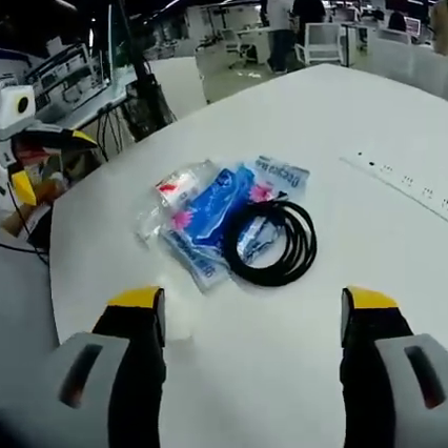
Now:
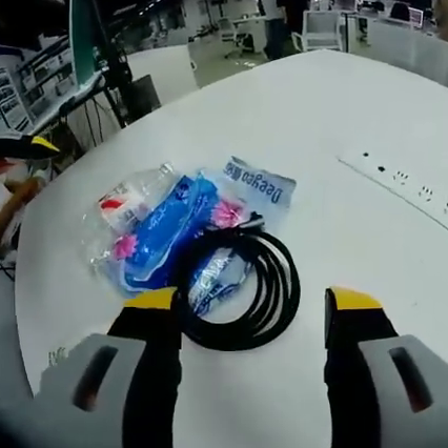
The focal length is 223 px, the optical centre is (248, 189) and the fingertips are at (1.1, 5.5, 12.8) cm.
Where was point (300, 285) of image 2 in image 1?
[316, 240]
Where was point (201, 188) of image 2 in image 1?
[243, 174]
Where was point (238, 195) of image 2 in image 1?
[268, 180]
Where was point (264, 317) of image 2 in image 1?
[292, 261]
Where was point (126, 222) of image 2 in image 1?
[181, 201]
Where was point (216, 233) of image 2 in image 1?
[253, 207]
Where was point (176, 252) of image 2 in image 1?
[228, 218]
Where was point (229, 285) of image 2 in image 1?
[265, 242]
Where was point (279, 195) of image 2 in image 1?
[297, 181]
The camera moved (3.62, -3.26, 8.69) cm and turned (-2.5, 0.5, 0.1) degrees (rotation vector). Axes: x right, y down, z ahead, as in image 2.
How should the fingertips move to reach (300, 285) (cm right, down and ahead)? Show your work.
Same point in image 1: (316, 240)
Lens distortion: too large to triangulate
Depth by eye ≈ 18.0 cm
Right of the camera ≈ 4.6 cm
Down from the camera ≈ 8.5 cm
Offset = (right, down, depth) - fingertips = (4.6, 8.5, 18.0) - (1.1, 5.5, 12.8) = (3.5, 3.0, 5.2) cm
Would closing now pinch that exact spot? no
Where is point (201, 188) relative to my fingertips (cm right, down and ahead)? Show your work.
Same point in image 1: (243, 174)
Lens distortion: small
Corrected for the turn = (243, 174) rotated by (2.5, -0.5, -0.1) degrees = (241, 164)
Parallax in x = 241 - 201 = 40 px
Pixels from centre = 241 - 248 = -7 px
Depth = (focal length · move right - pixels from centre · move ahead) / parallax = (223 · 3.62 - (-7) · 8.69) / 40 = (807.26 - (-60.83)) / 40 = 868.09 / 40 = 21.7 cm
Right of the camera = (x - centre x) · depth / focal length = (201 - 248) · 21.7 / 223 = -4.6 cm
Down from the camera = (y - centre y) · depth / focal length = (188 - 189) · 21.7 / 223 = -0.1 cm
Offset = (right, down, depth) - fingertips = (-4.6, -0.1, 21.7) - (1.1, 5.5, 12.8) = (-5.7, -5.6, 8.9) cm
Would closing now pinch that exact spot? no
